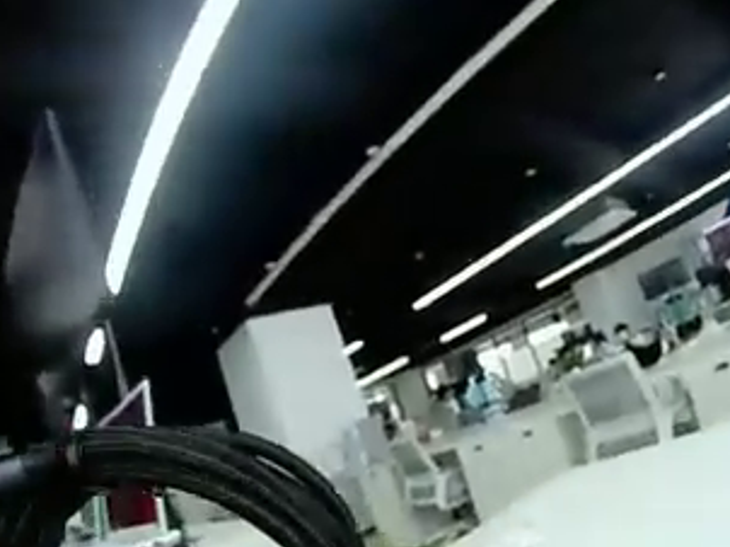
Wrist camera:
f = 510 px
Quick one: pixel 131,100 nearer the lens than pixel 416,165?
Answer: Yes.
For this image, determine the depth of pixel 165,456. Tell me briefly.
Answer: Depth: 0.09 m.
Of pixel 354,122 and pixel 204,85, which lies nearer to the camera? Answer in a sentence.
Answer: Pretty sure it's pixel 204,85.
